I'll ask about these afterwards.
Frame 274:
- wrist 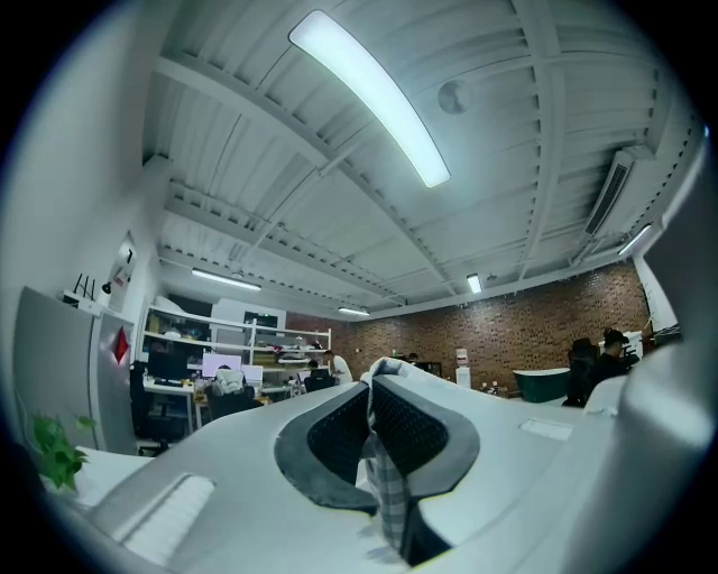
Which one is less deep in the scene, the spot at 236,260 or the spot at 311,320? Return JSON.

{"answer": "spot at 236,260"}

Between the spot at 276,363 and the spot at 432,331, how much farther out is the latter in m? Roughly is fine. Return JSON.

{"answer_m": 1.1}

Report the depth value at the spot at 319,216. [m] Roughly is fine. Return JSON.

{"answer_m": 1.8}

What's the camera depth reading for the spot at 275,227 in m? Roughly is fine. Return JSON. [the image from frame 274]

{"answer_m": 1.9}

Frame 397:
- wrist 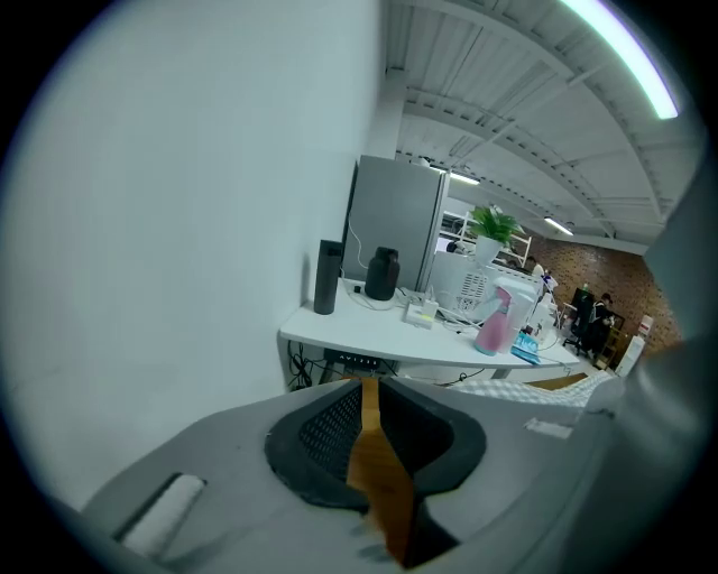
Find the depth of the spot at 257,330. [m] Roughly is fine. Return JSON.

{"answer_m": 0.3}

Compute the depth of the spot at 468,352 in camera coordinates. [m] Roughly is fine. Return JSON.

{"answer_m": 0.4}

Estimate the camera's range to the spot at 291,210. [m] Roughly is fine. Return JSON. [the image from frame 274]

{"answer_m": 1.7}

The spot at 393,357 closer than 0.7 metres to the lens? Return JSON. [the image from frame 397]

{"answer": true}

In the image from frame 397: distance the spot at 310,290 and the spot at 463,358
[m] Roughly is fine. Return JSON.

{"answer_m": 0.5}

